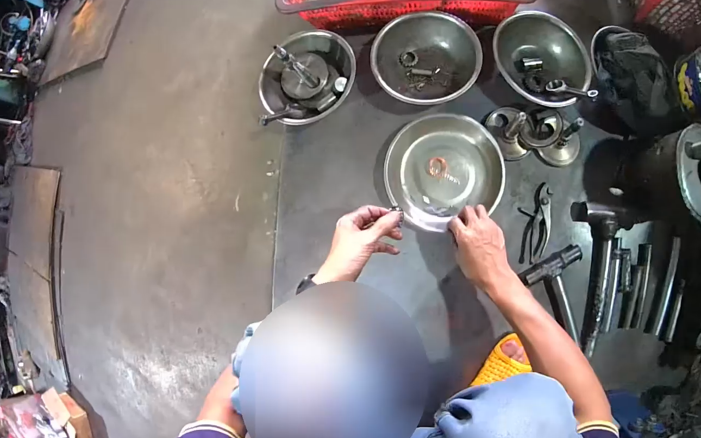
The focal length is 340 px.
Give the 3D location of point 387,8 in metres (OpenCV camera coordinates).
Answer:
(0.069, -0.383, 0.521)

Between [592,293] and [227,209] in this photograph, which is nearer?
[592,293]

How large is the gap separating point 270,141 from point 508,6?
0.55 meters

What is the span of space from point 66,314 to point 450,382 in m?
1.23

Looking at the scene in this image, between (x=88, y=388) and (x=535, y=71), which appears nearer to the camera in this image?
(x=535, y=71)

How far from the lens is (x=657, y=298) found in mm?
454

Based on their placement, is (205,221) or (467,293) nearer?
(467,293)

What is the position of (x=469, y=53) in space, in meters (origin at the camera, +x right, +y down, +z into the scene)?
(0.223, -0.306, 0.540)

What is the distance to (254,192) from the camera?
675 mm

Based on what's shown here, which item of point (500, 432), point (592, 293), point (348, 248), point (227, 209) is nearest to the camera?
point (500, 432)

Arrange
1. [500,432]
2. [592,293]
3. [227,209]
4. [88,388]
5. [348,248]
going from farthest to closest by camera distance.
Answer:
[88,388] > [227,209] > [592,293] > [348,248] > [500,432]

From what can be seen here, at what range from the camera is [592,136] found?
19.95 inches

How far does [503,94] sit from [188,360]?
930mm

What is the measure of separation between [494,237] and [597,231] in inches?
9.60

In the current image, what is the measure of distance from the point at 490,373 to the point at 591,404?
0.781 feet

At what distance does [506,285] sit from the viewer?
42.5cm

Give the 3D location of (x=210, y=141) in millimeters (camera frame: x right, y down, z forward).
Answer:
(-321, -176, 702)

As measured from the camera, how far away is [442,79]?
1.856 feet

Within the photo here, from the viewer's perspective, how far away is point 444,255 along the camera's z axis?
0.57m

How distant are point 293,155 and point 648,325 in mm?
825

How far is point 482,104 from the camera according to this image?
22.06 inches

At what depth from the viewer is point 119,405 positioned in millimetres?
782

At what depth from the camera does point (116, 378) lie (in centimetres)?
77.4
